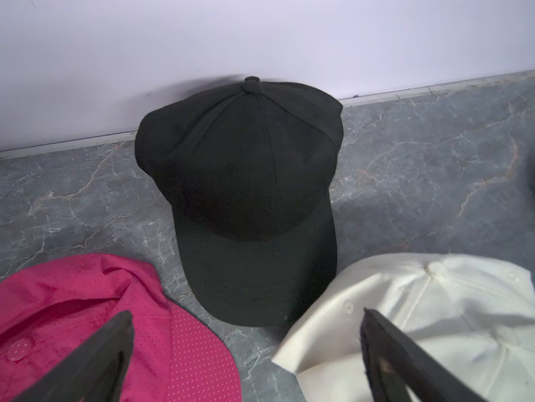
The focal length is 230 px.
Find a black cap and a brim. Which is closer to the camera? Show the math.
Black cap: pixel (237, 150), depth ≈ 18.6 cm
Brim: pixel (256, 283), depth ≈ 23.8 cm
Comparison: 18.6 < 23.8
Closer to the camera: black cap
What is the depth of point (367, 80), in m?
0.37
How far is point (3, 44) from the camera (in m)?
0.23
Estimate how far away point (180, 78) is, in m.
0.30
